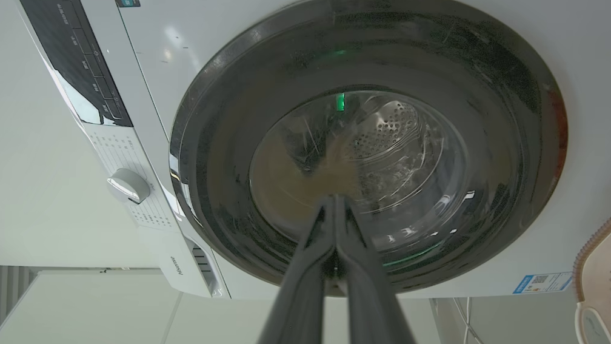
As far as I can tell, the spot at column 436, row 337 is 122.9 cm from the camera.
Between the spot at column 600, row 325 and the spot at column 559, row 31, the one closer to the camera is the spot at column 559, row 31.
A straight line from the spot at column 228, row 105 to the spot at column 600, row 325 would be 59.7 cm long.
From the lens, the spot at column 388, row 118 is about 41.2 cm away.
